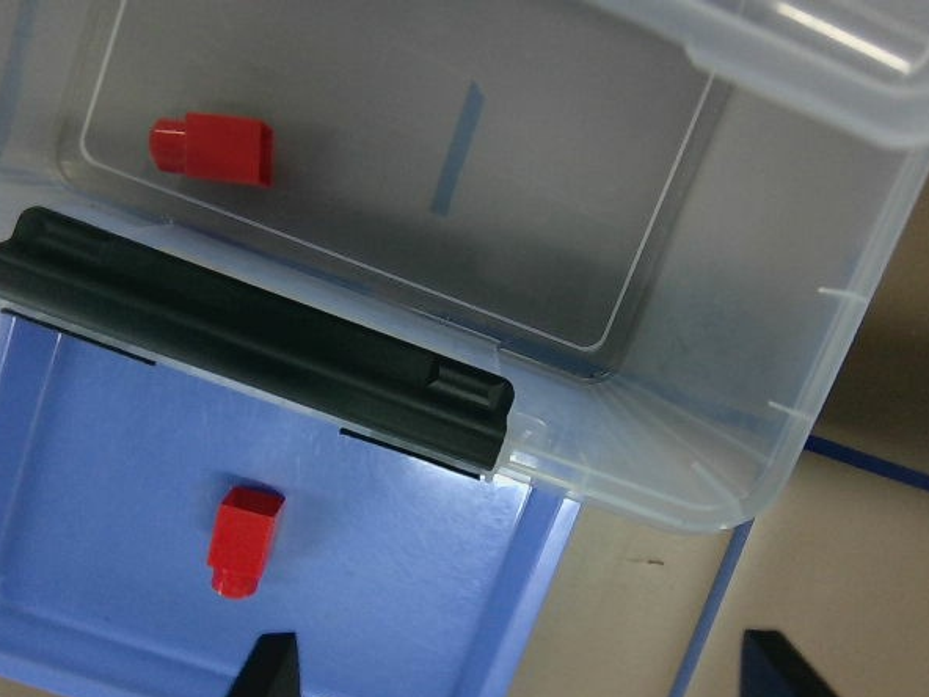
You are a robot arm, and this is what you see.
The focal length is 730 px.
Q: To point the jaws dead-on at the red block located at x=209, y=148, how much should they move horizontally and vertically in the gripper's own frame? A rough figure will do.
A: 14 centimeters left, then 15 centimeters up
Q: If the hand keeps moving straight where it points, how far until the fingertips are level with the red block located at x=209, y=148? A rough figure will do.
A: about 22 centimeters
